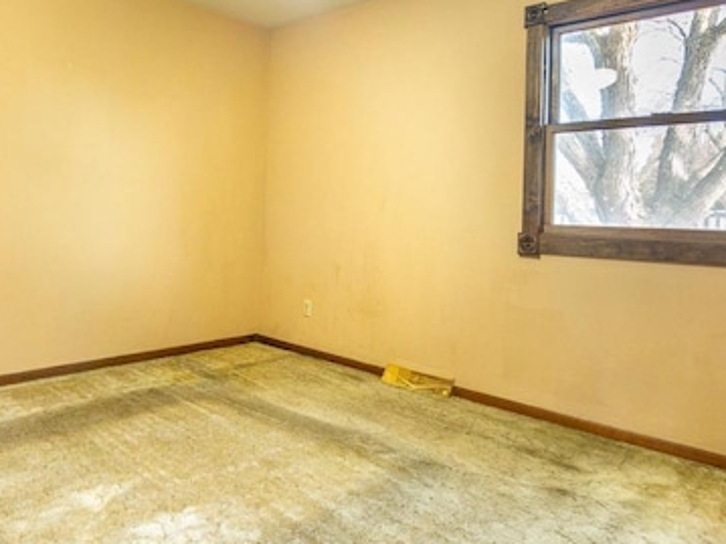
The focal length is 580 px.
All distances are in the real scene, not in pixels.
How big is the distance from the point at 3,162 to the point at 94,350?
128cm

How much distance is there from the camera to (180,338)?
164 inches

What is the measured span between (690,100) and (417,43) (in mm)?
1609

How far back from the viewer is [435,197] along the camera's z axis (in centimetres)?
358

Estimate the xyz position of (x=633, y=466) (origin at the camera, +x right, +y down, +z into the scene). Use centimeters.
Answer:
(117, 83, 265)

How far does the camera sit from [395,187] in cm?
378

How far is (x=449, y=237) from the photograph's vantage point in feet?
11.6

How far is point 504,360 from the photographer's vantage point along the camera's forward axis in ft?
11.0

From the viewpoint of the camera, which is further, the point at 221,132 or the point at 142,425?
the point at 221,132

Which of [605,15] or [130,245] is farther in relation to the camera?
[130,245]

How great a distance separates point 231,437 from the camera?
8.92 ft

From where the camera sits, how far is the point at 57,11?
127 inches

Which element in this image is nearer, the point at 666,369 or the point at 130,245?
the point at 666,369

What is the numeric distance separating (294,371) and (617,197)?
224cm

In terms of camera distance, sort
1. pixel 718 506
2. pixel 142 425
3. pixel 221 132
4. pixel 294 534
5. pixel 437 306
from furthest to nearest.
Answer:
1. pixel 221 132
2. pixel 437 306
3. pixel 142 425
4. pixel 718 506
5. pixel 294 534

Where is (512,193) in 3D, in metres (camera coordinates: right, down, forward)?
(0.83, -0.45, 3.24)

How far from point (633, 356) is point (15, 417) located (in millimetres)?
3020

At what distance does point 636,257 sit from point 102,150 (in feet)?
10.3

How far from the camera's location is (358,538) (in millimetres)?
1941

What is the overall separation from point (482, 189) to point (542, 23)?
954 millimetres

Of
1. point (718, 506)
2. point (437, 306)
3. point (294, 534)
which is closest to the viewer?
point (294, 534)

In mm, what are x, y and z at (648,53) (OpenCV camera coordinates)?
(1404, -1089, 2836)

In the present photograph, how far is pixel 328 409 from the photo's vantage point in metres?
3.18
